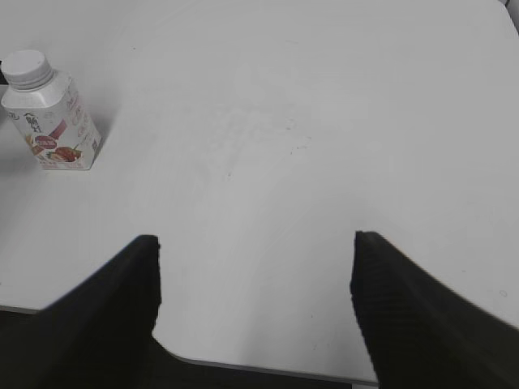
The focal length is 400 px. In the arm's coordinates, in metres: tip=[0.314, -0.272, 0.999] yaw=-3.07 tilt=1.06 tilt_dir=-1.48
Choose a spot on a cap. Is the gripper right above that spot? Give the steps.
Cap: pixel (26, 68)
Where the gripper would land: below the image
Offset right in the image ≈ -0.203 m
Offset up in the image ≈ 0.244 m
Image right, in the arm's axes = (cos(yaw), sin(yaw)) = (cos(-3.07), sin(-3.07)) = (-0.997, -0.072)
Image up, in the arm's axes = (-sin(yaw), cos(yaw)) = (0.072, -0.997)
Move = offset right × image right + offset up × image up = -0.203 × (-0.997, -0.072) + 0.244 × (0.072, -0.997) = (0.220, -0.229) m
Goal = tip + move = (0.314, -0.272) + (0.220, -0.229) = (0.534, -0.501) m
Length of the move = √(0.220² + (-0.229)²) = 0.318 m
Lined up (within 0.02 m)? 0.318 ≥ 0.02, so no
